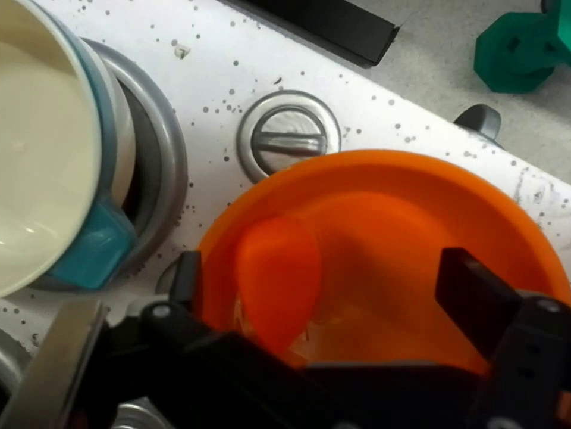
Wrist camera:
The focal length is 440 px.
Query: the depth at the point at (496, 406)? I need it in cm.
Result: 7.6
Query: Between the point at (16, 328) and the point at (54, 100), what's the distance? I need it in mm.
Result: 135
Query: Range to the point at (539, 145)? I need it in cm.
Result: 83.4
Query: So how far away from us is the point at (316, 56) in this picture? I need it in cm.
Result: 22.9
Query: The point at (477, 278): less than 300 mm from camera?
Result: Yep
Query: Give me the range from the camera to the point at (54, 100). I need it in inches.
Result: 8.0
